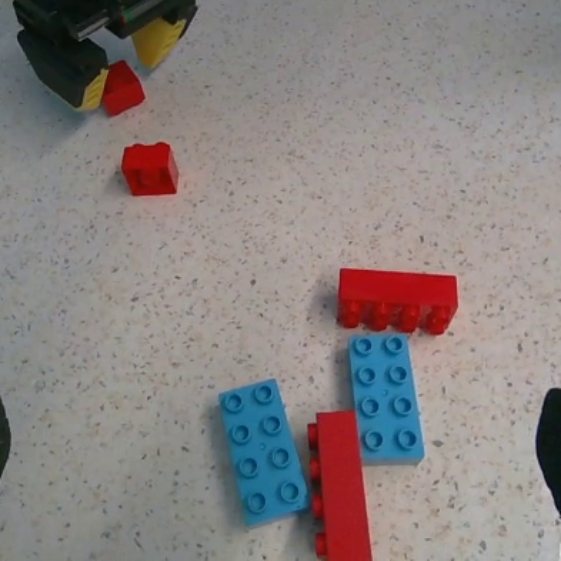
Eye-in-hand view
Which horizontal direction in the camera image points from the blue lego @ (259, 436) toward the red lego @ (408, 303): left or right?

right

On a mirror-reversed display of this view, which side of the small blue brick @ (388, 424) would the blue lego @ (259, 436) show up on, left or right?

right

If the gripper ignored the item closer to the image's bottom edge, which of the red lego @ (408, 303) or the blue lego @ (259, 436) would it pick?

the red lego

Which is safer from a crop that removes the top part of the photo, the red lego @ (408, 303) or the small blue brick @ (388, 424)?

the small blue brick

